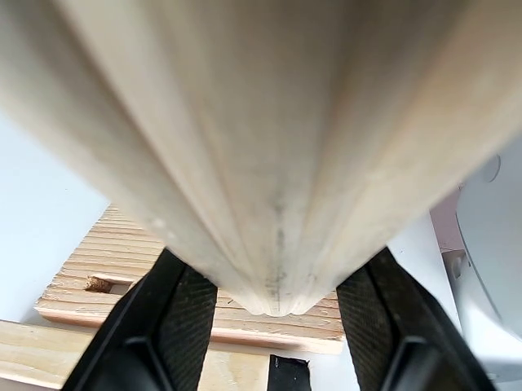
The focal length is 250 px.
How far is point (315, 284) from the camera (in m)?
0.075
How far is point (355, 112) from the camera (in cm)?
3.4
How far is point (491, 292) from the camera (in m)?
0.172
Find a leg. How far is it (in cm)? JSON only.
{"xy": [268, 122], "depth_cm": 3.5}
